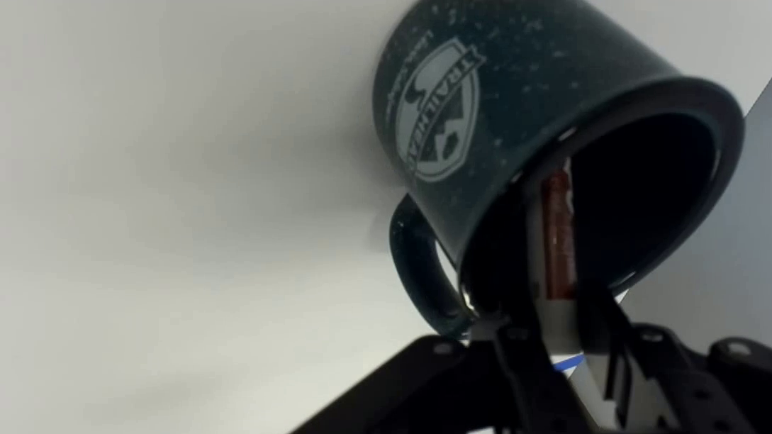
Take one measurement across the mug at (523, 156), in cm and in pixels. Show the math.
Actual size: about 10.5 cm
Edges: (400, 173), (743, 128)
Apparent size = sqrt((743 - 400)^2 + (173 - 128)^2) = 346 px
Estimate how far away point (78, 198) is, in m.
0.178
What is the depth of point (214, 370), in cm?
27.9
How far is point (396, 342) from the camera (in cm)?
34.5
